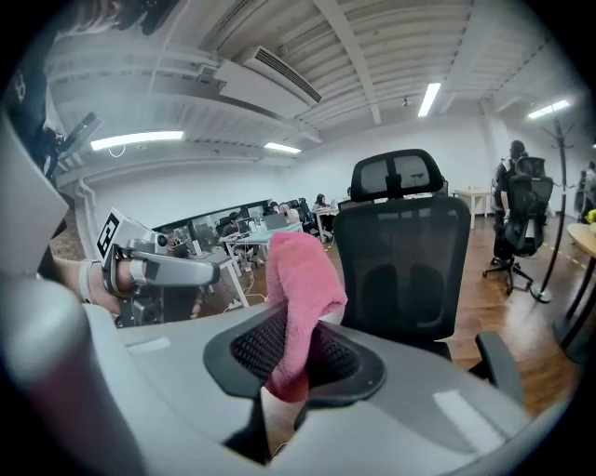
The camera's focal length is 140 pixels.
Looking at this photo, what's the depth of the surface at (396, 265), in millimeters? About 440 millimeters.
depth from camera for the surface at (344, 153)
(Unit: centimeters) About 363.1 centimeters.
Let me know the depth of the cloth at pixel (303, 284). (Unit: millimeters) About 97 millimeters.
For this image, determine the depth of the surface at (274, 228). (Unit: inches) About 85.2 inches.
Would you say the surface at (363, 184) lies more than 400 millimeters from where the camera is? Yes.
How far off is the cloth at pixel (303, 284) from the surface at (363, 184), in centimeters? About 52.9 centimeters.
